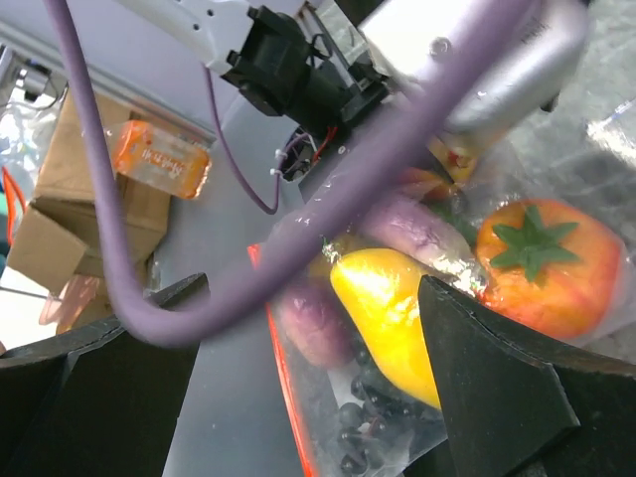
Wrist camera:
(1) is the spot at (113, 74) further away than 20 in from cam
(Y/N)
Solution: Y
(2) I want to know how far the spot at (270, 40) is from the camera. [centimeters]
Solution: 37.3 cm
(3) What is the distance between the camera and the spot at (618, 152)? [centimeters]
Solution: 24.6 cm
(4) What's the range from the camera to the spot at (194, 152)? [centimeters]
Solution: 70.7 cm
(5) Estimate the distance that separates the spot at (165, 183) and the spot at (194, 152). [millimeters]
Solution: 77 mm
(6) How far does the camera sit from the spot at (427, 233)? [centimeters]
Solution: 23.3 cm
